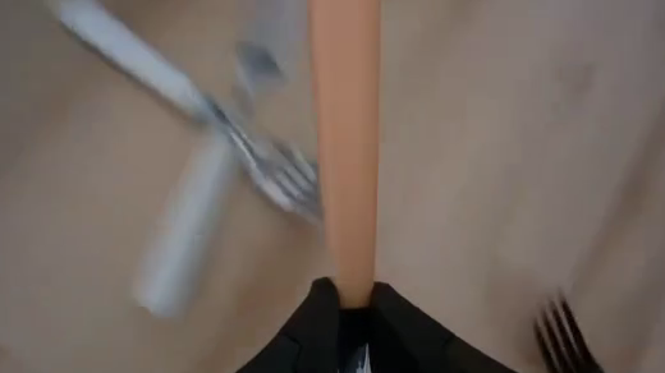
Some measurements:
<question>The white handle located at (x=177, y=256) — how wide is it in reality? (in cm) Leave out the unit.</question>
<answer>2.4</answer>
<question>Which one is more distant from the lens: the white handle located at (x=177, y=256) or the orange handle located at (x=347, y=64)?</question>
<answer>white handle</answer>
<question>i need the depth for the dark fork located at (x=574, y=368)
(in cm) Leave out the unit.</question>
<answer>20.5</answer>
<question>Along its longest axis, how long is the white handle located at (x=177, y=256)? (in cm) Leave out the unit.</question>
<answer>8.6</answer>
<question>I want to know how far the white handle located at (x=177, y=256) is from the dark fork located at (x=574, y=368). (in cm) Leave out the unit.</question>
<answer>20.0</answer>
